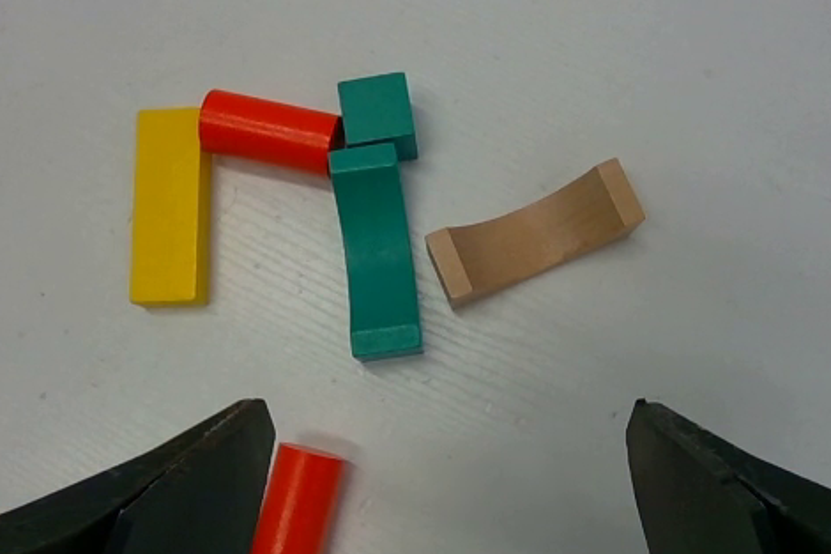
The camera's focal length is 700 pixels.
<question>Coming at the yellow bar from the side nearest the gripper: is that from the left or right in the image?</question>
<answer>Right.</answer>
<question>From which side of the photo should a sideways-moving cover start so that the yellow bar stays visible longer than the teal curved block at pixel (386, 330), left or right?</question>
<answer>Right.</answer>
<question>Is a right pan the correct fix for the red cylinder at pixel (241, 126) being off-centre?</question>
<answer>No.</answer>
<question>If the screen darkens row by row starting at the bottom, which of the teal curved block at pixel (386, 330) or the red cylinder at pixel (241, 126) goes dark first?</question>
<answer>The teal curved block.</answer>
<question>Would a robot be mistaken if it reported that the teal curved block at pixel (386, 330) appears left of the red cylinder at pixel (241, 126) in the camera image?</question>
<answer>Yes.</answer>
